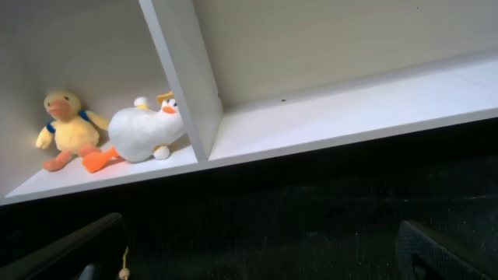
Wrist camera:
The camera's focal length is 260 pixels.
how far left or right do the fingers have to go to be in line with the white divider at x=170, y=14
left by 91 mm
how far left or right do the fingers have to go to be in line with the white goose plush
left by 140 mm
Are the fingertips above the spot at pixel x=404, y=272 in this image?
yes
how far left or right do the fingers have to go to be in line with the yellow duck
left by 297 mm
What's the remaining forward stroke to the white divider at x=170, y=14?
about 239 mm
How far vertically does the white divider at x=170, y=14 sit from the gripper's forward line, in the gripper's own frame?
up by 66 mm
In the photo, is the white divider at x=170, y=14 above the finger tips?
yes
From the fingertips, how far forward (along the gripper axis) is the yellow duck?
about 301 mm
